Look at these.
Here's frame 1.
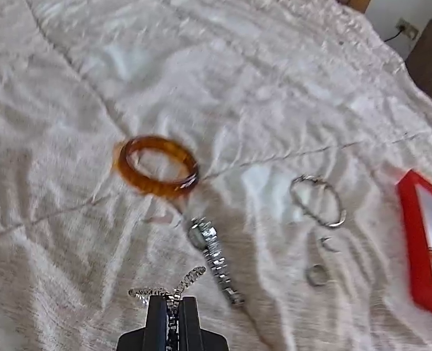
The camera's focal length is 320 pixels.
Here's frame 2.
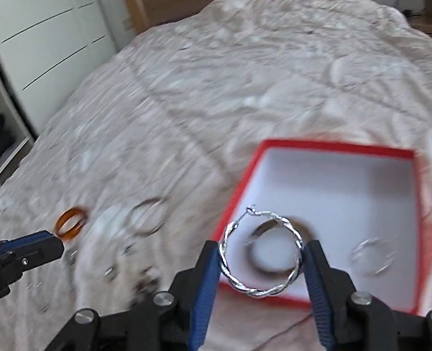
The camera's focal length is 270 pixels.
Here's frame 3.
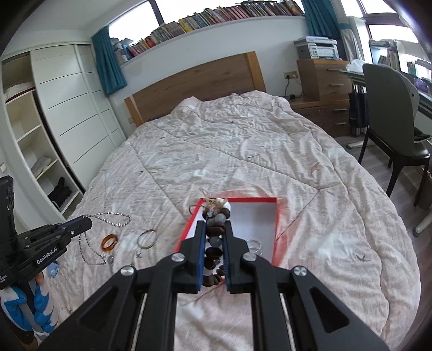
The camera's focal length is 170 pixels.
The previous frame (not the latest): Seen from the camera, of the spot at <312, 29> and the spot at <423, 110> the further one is the spot at <312, 29>.
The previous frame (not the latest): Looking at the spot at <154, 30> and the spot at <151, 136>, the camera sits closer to the spot at <151, 136>.
